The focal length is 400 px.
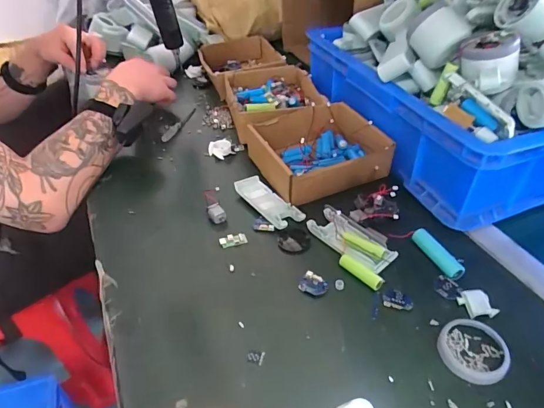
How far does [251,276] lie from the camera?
43.9 cm

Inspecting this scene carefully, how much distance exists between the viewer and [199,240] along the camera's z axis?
1.604 feet

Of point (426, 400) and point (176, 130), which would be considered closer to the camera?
point (426, 400)

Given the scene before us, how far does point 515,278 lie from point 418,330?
0.135 metres

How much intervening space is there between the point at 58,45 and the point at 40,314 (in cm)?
55.1

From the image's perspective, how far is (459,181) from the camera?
449 mm

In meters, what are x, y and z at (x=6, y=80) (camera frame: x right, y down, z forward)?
(-0.513, -0.239, 0.778)

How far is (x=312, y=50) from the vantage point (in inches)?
26.35

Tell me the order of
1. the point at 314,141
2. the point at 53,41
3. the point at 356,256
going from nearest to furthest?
the point at 356,256 < the point at 314,141 < the point at 53,41

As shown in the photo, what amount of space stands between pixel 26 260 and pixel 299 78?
1.930 ft

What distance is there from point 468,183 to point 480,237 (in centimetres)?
7.7

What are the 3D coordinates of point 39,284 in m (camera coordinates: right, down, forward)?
(-0.420, 0.144, 0.725)

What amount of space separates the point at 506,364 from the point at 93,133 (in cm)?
54.4

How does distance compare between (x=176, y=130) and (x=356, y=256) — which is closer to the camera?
(x=356, y=256)

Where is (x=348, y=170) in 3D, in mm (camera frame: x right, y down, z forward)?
(98, -43, 516)

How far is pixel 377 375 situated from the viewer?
35.2cm

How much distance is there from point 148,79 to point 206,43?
225 millimetres

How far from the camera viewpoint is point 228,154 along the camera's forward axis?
61.5cm

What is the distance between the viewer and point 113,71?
2.296 feet

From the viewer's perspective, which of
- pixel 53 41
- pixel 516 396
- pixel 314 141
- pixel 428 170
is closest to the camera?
pixel 516 396

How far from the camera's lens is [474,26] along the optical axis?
0.479 meters

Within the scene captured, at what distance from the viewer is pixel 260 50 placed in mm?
855

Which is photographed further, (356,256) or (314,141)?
(314,141)
